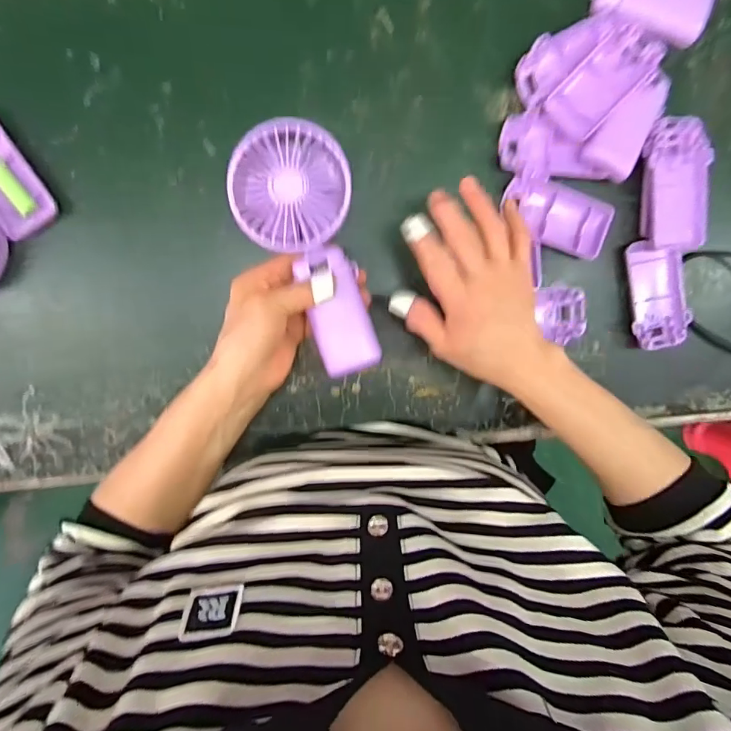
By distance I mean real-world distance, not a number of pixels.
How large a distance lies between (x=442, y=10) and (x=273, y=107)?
157 mm

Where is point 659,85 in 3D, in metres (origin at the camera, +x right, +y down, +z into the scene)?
(0.242, -0.230, 0.383)

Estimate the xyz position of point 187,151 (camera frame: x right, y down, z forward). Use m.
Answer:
(-0.144, -0.173, 0.377)

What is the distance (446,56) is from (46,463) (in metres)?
0.487

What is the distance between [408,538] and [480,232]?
0.210 meters

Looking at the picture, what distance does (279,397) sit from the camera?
415 mm

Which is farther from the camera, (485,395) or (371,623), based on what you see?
(485,395)

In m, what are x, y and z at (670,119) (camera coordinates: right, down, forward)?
(0.256, -0.207, 0.391)

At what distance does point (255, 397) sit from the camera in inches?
13.83

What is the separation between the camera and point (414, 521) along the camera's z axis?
281 mm

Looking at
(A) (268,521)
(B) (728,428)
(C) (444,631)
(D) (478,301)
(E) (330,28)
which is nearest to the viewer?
(C) (444,631)

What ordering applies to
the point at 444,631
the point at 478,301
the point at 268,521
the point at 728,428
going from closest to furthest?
1. the point at 444,631
2. the point at 268,521
3. the point at 478,301
4. the point at 728,428

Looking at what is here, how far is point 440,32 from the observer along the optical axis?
378 millimetres

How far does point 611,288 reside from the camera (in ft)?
1.393

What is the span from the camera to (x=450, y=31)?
37.9 cm

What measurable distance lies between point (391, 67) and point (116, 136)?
228 mm

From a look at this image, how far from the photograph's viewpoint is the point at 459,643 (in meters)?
0.221

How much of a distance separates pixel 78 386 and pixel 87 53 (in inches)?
10.49

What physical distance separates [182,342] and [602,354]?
1.236 ft

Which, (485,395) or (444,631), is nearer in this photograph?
(444,631)

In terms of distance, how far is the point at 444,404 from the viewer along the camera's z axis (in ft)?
1.395

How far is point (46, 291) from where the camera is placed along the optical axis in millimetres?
396
